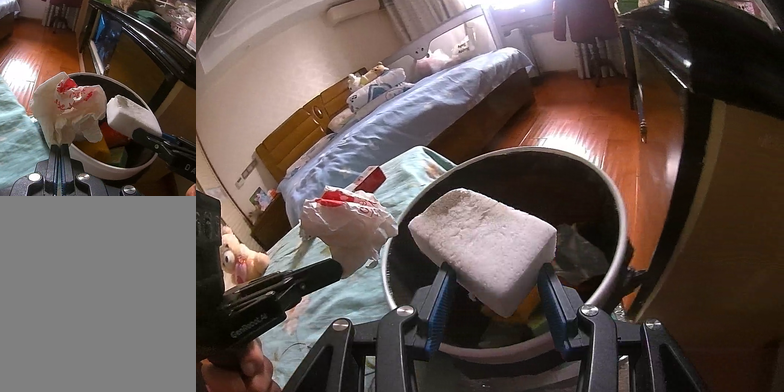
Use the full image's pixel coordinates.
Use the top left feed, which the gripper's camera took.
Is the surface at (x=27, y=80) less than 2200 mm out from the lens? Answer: yes
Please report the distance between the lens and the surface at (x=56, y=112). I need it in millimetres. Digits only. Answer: 115
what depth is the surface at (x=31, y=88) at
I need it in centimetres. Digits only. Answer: 95.1
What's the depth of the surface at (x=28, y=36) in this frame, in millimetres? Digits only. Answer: 1609
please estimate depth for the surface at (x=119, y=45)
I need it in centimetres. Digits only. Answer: 56.4
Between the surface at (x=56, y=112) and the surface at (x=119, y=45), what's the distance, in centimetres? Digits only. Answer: 51.5
